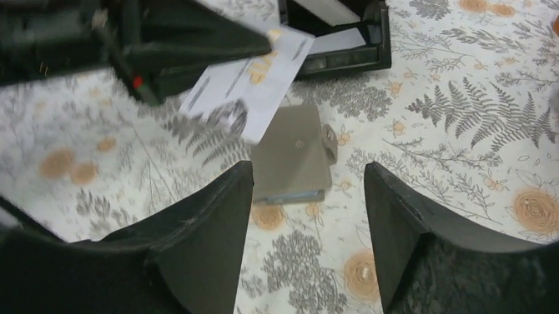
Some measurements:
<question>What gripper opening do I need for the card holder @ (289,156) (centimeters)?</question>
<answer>8.8 centimeters</answer>
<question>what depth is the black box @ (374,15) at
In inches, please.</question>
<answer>17.0 inches</answer>
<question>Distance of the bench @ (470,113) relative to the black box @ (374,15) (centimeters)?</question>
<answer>16.0 centimeters</answer>
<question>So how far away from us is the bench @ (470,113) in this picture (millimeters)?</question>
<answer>404 millimeters</answer>
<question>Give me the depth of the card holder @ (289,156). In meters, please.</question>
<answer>0.364 meters</answer>
